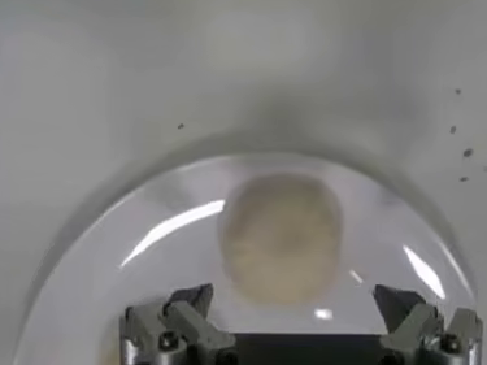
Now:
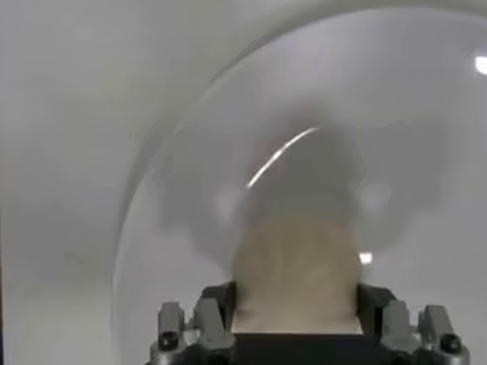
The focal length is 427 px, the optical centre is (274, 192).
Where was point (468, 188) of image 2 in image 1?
[317, 284]
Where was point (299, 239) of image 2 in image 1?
hidden
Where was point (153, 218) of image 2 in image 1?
[48, 334]
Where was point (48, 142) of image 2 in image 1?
out of view
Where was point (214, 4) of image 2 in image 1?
[100, 146]
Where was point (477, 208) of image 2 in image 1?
[326, 299]
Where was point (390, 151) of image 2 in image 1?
[250, 259]
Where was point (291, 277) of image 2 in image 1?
out of view
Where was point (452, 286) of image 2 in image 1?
out of view
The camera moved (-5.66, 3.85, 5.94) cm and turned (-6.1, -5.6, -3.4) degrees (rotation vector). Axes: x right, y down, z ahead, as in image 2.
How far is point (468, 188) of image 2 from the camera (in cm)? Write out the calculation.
In image 1: (317, 284)
Lens distortion: small
Corrected for the turn = (317, 284) rotated by (6.1, 5.6, 3.4) degrees = (354, 242)
Disparity in x = 354 - 468 = -114 px
Pixels from centre = 354 - 274 = 80 px
Depth = (focal length × move right - pixels from centre × move ahead) / disparity = (427 × (-5.66) - 80 × 5.94) / (-114) = (-2416.82 - 475.2) / (-114) = -2892.02 / (-114) = 25.4 cm
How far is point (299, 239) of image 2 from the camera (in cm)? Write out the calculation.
In image 1: hidden, so can't triangulate
Depth by eye ≈ 23.0 cm
